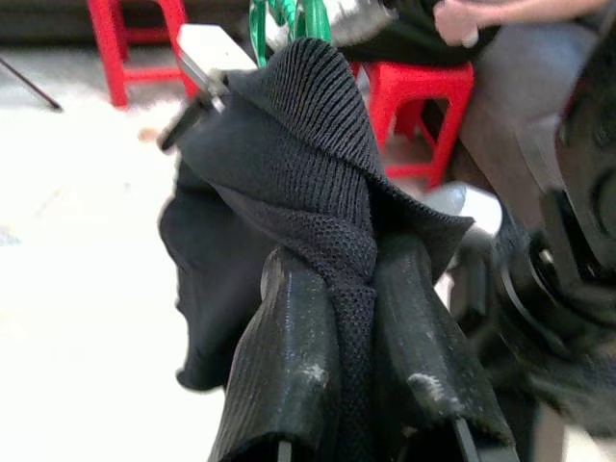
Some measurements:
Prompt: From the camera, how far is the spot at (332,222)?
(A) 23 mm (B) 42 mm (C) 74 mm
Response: C

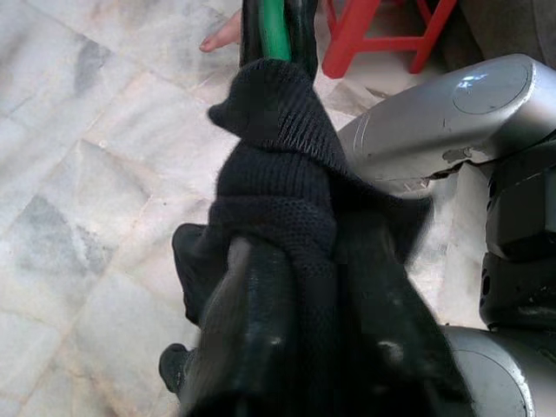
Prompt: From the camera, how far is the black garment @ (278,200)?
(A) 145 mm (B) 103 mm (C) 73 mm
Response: C

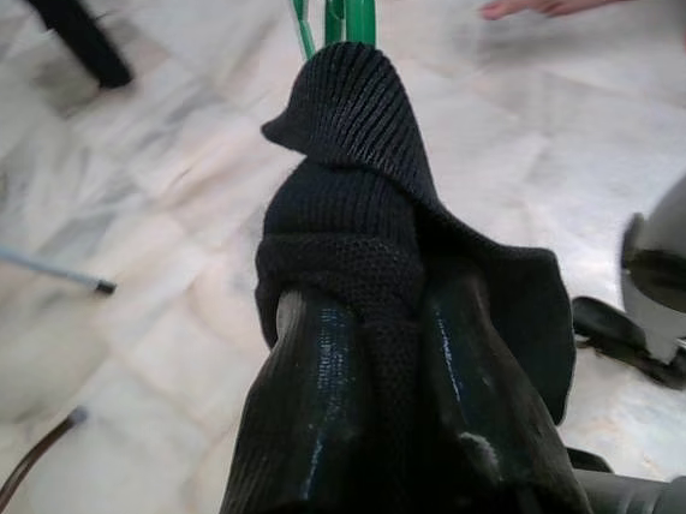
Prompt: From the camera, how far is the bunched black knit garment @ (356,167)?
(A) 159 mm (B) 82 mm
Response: B

